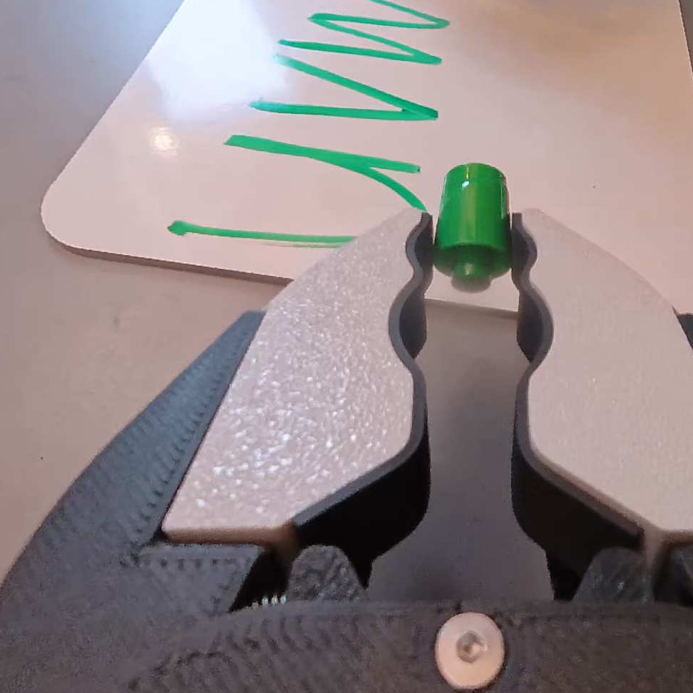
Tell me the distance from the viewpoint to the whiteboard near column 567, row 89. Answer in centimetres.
22.0
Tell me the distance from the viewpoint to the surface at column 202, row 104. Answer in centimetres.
22.5
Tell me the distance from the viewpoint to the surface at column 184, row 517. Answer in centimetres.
7.4
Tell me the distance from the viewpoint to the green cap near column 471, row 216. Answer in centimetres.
12.1
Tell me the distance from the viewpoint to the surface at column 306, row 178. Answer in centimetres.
20.6
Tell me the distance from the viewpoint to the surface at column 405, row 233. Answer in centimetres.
11.3
